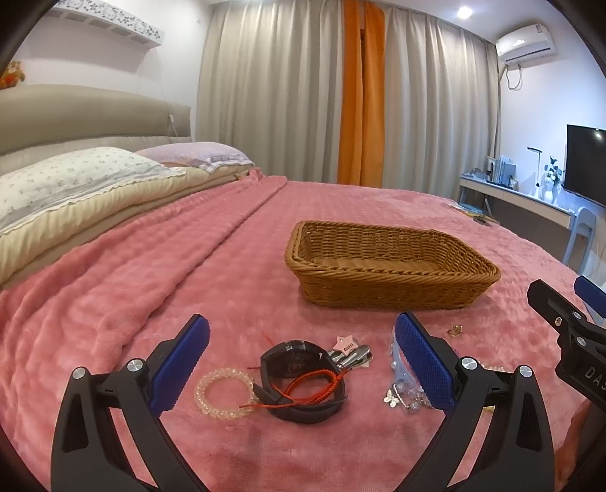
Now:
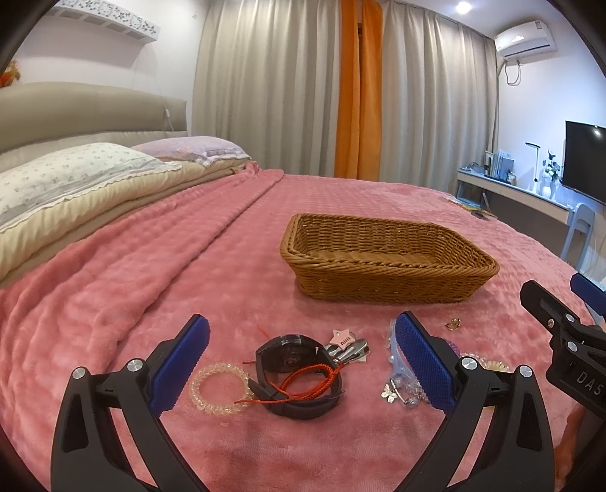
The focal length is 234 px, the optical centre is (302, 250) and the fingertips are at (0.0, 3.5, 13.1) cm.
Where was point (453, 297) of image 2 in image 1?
[455, 303]
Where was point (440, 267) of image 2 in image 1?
[442, 274]
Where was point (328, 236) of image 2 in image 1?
[331, 243]
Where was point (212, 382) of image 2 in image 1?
[218, 387]
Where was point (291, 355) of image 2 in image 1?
[295, 361]
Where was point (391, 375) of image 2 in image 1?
[393, 381]
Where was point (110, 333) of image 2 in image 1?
[115, 337]
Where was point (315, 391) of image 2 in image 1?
[319, 396]
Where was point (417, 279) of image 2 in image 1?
[419, 286]
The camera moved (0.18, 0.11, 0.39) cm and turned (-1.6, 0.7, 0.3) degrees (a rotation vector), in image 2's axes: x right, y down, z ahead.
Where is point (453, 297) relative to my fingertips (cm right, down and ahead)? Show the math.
Same point in image 1: (455, 303)
Lens distortion: too large to triangulate
Depth by eye: about 25.6 cm
Right of the camera: about 19.9 cm
Down from the camera: about 6.1 cm
Offset = (right, down, depth) - fingertips = (19.9, 6.1, 25.6) - (0.0, 3.5, 13.1) = (19.9, 2.6, 12.5) cm
Between the fingers? no
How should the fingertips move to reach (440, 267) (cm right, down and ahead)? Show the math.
Same point in image 1: (442, 274)
Lens distortion: too large to triangulate
Depth by eye: about 22.3 cm
Right of the camera: about 15.0 cm
Down from the camera: about 1.9 cm
Offset = (right, down, depth) - fingertips = (15.0, 1.9, 22.3) - (0.0, 3.5, 13.1) = (15.0, -1.6, 9.2) cm
Between the fingers? no
